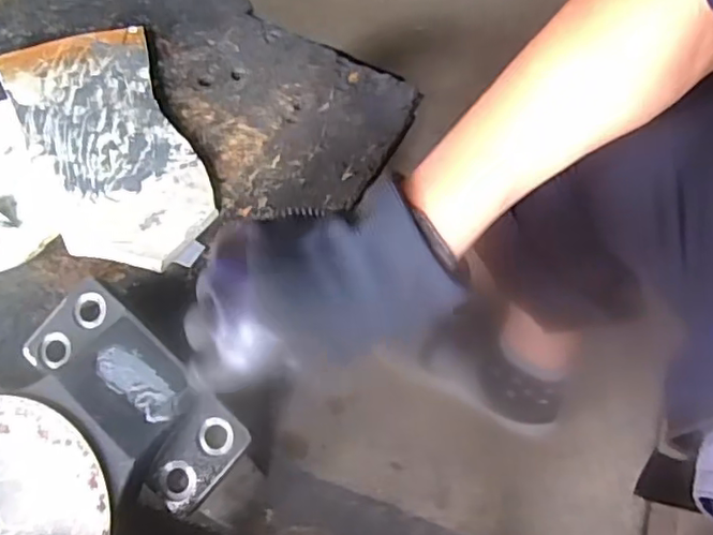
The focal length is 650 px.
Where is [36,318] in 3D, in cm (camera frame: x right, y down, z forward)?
(-20.7, 3.3, 41.0)

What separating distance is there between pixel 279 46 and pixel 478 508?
1.667 ft

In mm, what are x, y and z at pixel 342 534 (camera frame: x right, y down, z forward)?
(-15, 275, 670)

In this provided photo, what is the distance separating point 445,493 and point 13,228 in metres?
0.506

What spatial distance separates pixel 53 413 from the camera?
347mm

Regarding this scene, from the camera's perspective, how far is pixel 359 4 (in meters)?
1.006

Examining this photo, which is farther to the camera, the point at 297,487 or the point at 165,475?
the point at 297,487

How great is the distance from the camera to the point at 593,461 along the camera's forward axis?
73.7cm

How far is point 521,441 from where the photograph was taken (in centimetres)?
74.2

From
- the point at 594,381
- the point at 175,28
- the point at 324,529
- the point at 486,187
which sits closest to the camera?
the point at 486,187

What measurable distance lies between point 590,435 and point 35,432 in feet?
1.982

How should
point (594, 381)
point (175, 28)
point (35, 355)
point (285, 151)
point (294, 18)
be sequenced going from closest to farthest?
1. point (35, 355)
2. point (285, 151)
3. point (175, 28)
4. point (594, 381)
5. point (294, 18)

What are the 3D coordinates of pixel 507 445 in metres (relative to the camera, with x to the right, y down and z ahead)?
(0.169, 0.199, 0.738)

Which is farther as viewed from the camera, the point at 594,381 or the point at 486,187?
the point at 594,381

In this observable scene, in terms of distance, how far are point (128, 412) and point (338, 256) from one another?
151 millimetres

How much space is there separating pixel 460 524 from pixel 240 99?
484 millimetres

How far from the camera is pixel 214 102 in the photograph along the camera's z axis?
1.630ft

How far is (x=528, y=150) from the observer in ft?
1.092

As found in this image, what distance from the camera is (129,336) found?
1.227 feet

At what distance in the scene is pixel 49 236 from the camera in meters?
0.421

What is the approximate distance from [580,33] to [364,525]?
1.746ft

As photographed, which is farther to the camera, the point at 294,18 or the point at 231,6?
the point at 294,18

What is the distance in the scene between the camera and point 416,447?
72.5cm
